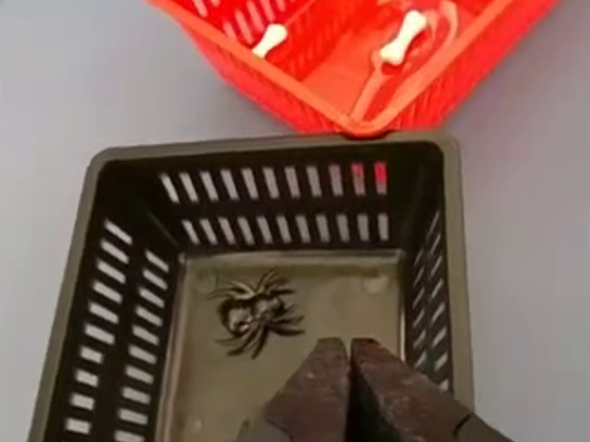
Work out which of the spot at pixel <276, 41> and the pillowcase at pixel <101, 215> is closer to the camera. I don't see any pillowcase in this image.
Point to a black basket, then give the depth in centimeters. <110, 298>, 18.3 centimeters
